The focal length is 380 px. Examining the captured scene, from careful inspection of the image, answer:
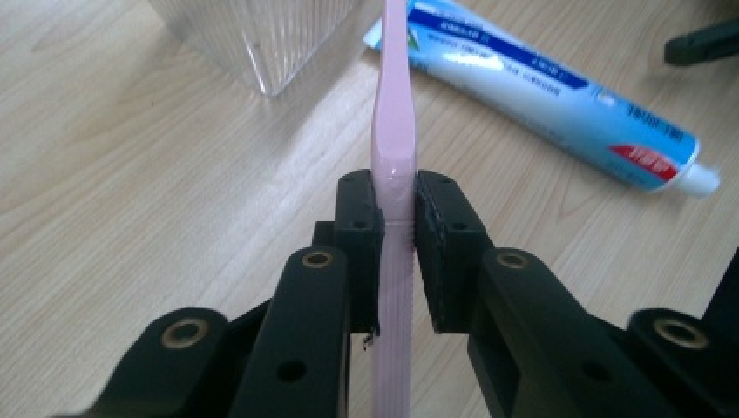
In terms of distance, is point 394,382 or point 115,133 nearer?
point 394,382

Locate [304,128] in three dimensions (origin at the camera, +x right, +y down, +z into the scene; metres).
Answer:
(-0.037, -0.046, 0.216)

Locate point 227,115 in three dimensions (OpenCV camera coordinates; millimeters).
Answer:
(-80, -52, 212)

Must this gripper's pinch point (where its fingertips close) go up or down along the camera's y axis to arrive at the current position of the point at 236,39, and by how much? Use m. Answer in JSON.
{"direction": "up", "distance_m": 0.077}

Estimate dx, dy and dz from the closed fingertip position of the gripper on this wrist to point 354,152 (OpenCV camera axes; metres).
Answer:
(-0.018, -0.034, 0.105)

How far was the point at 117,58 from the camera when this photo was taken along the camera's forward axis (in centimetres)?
21.1

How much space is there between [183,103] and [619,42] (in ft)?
0.93

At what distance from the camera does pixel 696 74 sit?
257 millimetres

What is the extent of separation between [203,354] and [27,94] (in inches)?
9.08

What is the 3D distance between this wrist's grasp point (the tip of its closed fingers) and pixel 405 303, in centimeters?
2.5

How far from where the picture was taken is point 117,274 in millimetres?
188

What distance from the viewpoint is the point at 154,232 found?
194mm

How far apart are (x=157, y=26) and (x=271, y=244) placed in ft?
0.47

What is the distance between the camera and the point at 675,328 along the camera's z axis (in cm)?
6.1

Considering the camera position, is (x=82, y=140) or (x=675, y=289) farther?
(x=675, y=289)

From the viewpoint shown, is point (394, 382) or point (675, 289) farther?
point (675, 289)

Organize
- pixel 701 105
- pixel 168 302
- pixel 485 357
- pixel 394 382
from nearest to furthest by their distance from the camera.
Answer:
pixel 485 357
pixel 394 382
pixel 168 302
pixel 701 105

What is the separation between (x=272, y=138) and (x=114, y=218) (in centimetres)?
9.1

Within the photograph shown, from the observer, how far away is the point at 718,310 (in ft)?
0.73

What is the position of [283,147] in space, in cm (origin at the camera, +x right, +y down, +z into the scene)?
(-4.8, -3.5, 21.2)

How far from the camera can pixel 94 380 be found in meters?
0.18

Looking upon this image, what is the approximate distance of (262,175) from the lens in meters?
0.21

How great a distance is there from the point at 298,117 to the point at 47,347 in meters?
0.17

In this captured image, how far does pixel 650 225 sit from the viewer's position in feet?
0.75

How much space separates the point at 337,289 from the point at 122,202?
178 mm

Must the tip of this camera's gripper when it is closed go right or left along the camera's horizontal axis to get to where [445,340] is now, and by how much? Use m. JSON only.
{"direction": "right", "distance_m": 0.030}

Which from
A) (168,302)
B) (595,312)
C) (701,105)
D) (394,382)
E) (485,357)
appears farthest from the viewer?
(701,105)
